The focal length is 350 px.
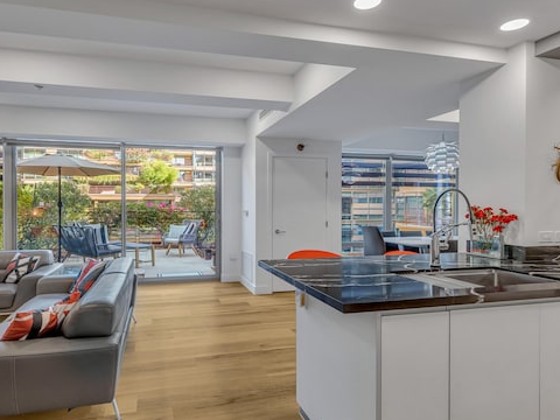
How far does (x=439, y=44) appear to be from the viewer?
8.48 ft

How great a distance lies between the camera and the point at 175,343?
3275 mm

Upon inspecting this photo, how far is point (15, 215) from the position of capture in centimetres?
503

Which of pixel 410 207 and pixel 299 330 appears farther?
pixel 410 207

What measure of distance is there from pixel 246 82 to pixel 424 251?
4.06 metres

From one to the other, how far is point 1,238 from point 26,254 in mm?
1442

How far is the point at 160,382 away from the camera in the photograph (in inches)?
101

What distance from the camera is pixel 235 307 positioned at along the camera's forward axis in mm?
4514

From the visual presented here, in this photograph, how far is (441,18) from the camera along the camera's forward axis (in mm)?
2332

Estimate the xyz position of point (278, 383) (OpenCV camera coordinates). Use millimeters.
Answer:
(-22, 1279, 2617)

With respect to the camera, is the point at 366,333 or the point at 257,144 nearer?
the point at 366,333

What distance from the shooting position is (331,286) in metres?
1.69

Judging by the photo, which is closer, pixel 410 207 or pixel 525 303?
pixel 525 303

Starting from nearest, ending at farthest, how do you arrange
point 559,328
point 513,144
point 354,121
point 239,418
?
point 559,328
point 239,418
point 513,144
point 354,121

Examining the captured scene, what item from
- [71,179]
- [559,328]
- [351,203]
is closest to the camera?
[559,328]

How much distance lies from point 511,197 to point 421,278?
1.15 meters

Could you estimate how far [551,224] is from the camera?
2727mm

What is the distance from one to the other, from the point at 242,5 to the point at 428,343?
2.03 metres

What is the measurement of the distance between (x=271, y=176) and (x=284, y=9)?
3209mm

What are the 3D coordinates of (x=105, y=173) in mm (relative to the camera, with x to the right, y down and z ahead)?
(-2662, -559, 5146)

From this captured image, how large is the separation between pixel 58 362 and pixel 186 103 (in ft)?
8.96

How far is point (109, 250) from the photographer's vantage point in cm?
540

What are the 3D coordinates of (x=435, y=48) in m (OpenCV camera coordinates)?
(1.08, -1.13, 2.58)
